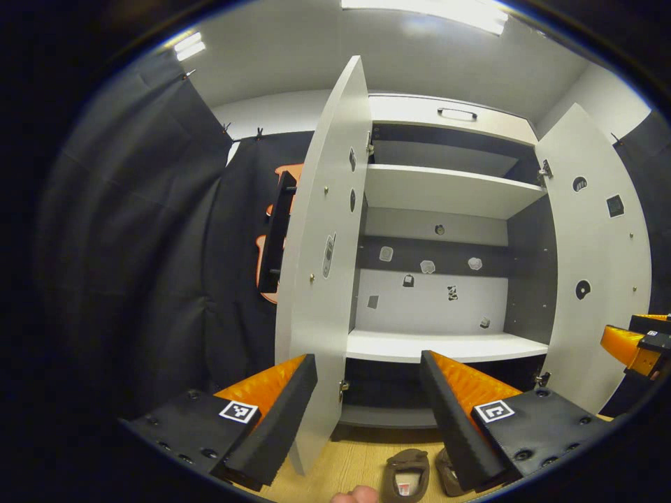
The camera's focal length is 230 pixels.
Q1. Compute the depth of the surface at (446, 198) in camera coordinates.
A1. 594 millimeters

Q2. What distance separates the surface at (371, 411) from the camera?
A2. 441 millimeters

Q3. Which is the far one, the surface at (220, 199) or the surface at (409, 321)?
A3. The surface at (220, 199)

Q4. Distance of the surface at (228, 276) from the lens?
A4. 969 millimeters

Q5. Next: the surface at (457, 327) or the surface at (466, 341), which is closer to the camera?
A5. The surface at (466, 341)

